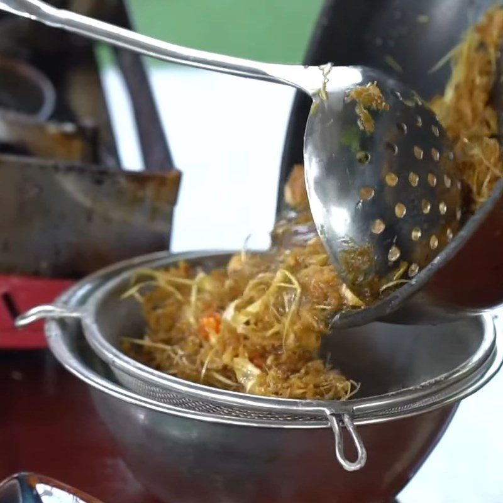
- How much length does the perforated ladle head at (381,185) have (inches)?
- 4.4 in
